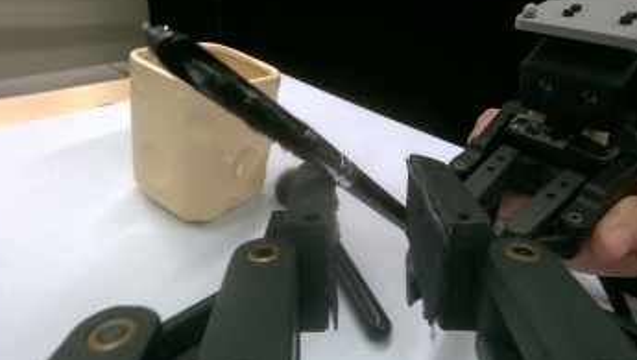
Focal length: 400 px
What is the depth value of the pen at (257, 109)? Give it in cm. Around 7.9 cm.
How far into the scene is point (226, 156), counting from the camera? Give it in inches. Roughly 10.7 in from the viewpoint.
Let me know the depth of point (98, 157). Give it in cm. Depth: 34.1 cm.
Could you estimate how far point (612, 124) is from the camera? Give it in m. Roughly 0.161 m from the viewpoint.
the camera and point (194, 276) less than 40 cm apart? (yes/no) yes
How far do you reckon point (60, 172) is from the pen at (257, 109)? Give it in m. 0.302 m
